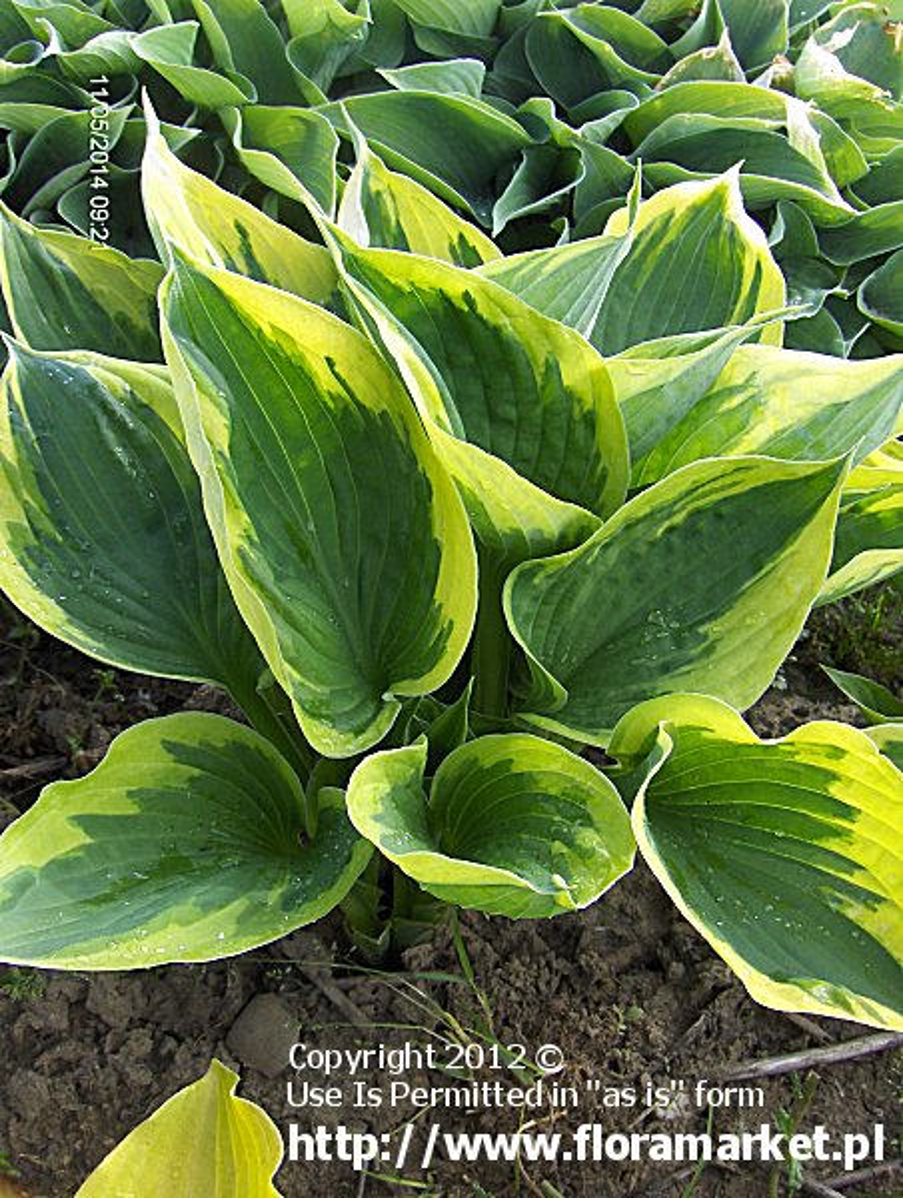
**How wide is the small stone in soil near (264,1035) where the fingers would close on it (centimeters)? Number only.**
3

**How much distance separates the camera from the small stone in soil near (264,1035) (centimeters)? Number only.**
89

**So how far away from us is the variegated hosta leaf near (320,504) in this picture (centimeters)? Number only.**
75

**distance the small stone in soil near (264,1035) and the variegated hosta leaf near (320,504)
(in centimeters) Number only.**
28

